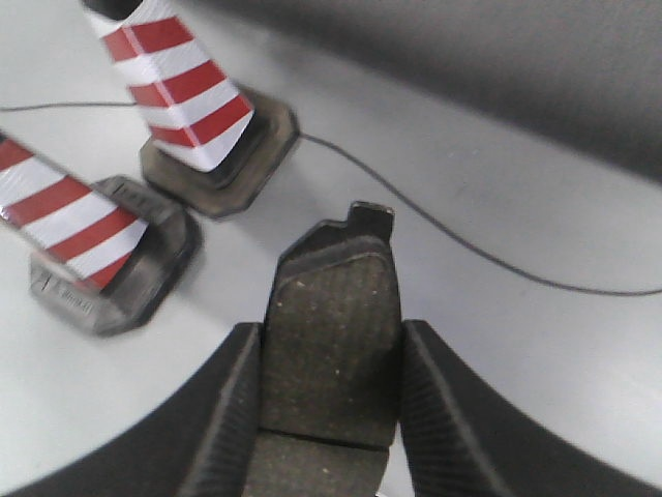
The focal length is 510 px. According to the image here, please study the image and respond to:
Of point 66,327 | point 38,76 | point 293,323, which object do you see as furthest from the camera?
point 38,76

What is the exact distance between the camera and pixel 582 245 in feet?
3.514

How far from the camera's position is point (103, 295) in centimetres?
115.3

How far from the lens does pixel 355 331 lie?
118 mm

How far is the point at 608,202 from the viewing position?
1099 millimetres

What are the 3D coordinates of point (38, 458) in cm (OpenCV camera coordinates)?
(-63.6, 48.9, 110.5)

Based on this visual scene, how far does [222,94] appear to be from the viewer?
1117 mm

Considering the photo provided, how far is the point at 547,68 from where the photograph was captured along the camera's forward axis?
0.418 metres

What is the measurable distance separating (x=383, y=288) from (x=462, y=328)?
98.2cm

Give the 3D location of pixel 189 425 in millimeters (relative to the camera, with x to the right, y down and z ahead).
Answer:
(-21, 29, 76)

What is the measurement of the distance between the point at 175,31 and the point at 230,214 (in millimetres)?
453

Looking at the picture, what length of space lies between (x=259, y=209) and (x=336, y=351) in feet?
3.787

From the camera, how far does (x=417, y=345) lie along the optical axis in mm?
109

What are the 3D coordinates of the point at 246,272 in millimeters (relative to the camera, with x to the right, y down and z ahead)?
(-203, 97, 1194)

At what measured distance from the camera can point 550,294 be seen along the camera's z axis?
41.07 inches

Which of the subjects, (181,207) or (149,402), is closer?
(149,402)

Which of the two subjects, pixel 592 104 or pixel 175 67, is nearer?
pixel 592 104

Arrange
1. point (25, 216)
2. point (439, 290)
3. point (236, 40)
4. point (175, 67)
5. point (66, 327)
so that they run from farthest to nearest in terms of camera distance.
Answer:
point (236, 40), point (66, 327), point (439, 290), point (175, 67), point (25, 216)

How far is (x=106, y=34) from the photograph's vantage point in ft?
3.034

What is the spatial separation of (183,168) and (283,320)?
1.250 m

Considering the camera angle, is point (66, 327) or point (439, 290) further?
point (66, 327)

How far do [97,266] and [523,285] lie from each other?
89.1cm

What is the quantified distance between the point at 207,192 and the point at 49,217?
1.289 feet
